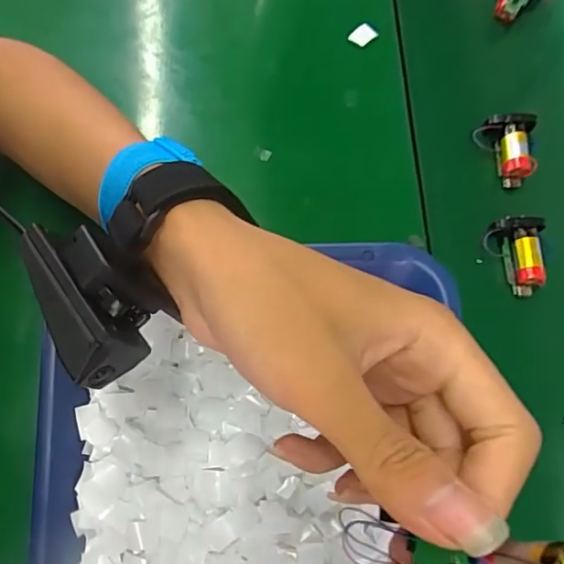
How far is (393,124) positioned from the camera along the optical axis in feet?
1.403

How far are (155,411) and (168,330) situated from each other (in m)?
0.054

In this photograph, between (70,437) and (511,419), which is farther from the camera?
(70,437)

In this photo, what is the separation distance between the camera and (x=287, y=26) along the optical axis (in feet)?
1.506

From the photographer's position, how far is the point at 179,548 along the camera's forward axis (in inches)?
11.06

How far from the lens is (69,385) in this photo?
295mm

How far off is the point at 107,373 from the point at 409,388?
0.368ft

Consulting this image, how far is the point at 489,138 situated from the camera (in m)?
0.435

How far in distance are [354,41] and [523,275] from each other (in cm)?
22.2

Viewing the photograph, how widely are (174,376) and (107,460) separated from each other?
66 mm

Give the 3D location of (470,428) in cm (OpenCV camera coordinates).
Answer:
(5.8, 4.8, 17.6)

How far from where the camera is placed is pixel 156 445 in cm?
30.1

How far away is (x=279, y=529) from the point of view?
293mm

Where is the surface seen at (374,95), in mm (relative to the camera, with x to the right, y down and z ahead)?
(64, -135, 437)

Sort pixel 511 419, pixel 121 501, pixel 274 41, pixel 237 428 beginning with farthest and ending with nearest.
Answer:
pixel 274 41
pixel 237 428
pixel 121 501
pixel 511 419

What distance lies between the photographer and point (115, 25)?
42.4cm

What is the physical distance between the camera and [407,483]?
0.475 feet

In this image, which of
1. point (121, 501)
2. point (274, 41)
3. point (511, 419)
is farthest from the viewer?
point (274, 41)

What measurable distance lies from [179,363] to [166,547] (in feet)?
0.367

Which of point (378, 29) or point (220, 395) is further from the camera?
point (378, 29)

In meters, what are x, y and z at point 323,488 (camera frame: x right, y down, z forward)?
(0.024, 0.125, 0.312)

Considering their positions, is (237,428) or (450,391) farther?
(237,428)

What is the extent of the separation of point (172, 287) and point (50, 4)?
35.6cm
